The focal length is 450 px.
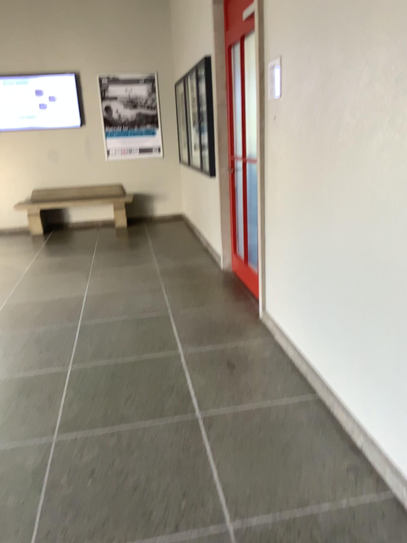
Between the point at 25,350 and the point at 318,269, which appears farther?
the point at 25,350

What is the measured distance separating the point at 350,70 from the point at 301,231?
2.91 feet

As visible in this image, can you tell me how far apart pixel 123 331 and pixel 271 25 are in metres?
2.18

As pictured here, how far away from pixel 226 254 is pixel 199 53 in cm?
198

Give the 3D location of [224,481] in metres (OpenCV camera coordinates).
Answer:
(0.08, 0.85, 1.82)

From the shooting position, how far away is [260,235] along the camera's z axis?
9.98 feet

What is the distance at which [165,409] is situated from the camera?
231 centimetres

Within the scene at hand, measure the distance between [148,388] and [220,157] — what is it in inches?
91.9

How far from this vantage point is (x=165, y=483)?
1825 millimetres

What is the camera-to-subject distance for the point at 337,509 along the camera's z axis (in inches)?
65.1

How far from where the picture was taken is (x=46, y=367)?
9.18 feet

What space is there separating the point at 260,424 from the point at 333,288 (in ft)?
2.40

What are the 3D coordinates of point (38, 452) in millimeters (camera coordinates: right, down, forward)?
(-760, 832, 2059)

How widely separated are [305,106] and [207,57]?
7.40 feet

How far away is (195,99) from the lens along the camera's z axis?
478 centimetres

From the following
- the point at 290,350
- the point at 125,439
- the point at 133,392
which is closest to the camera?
the point at 125,439

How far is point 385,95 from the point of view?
1.55 meters

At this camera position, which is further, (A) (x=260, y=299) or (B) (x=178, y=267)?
(B) (x=178, y=267)

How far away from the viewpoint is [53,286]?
427 cm

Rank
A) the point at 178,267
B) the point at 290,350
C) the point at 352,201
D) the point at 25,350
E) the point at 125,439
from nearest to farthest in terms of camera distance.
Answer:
the point at 352,201, the point at 125,439, the point at 290,350, the point at 25,350, the point at 178,267

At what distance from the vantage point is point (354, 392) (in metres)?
2.01

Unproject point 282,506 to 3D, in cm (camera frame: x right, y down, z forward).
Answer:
(29, 88, 168)

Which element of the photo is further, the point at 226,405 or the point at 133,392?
the point at 133,392
